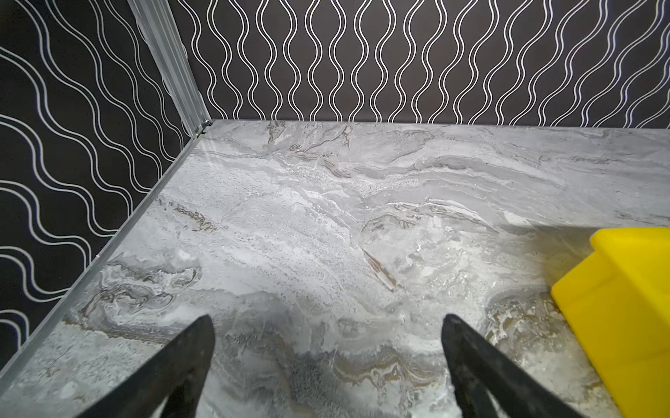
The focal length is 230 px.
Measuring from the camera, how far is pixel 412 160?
36.5 cm

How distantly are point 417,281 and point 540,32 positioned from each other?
0.45 metres

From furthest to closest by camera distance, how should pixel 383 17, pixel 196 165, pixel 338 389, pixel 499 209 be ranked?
pixel 383 17
pixel 196 165
pixel 499 209
pixel 338 389

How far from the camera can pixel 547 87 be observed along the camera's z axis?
43.4 cm

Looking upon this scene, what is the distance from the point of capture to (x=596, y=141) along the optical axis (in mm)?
398

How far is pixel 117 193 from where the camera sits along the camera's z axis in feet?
1.09

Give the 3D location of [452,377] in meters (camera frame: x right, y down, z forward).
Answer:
(0.047, 0.064, 0.089)

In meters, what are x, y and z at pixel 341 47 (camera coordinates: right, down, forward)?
(0.019, -0.246, 0.411)

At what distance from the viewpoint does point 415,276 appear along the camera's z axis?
9.26 inches

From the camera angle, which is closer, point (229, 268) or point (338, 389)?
point (338, 389)

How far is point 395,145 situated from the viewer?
15.55 inches

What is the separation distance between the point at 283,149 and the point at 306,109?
136 millimetres

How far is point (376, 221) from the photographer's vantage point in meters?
0.28

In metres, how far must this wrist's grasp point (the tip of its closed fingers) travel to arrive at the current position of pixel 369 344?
0.12

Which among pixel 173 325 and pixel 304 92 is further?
pixel 304 92

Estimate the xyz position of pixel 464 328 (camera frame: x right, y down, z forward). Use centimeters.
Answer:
(4.8, 4.3, 8.3)

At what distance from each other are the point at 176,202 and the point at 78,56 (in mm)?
194

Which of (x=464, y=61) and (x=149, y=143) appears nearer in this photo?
(x=149, y=143)

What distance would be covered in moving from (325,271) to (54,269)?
0.30m

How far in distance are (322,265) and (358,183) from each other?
0.13 metres

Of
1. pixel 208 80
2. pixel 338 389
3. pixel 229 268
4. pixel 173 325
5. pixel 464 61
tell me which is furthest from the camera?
pixel 208 80

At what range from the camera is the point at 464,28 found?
1.266 ft

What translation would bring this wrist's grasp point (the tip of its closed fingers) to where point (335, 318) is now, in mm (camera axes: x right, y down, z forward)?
(5, 50, 115)

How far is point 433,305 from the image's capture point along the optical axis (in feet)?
0.71

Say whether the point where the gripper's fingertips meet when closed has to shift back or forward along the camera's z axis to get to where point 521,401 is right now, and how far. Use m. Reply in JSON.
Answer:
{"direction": "back", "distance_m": 0.035}

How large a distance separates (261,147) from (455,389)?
37.6 centimetres

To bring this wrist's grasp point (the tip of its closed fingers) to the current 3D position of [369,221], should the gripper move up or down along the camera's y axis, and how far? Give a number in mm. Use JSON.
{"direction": "up", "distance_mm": 24}
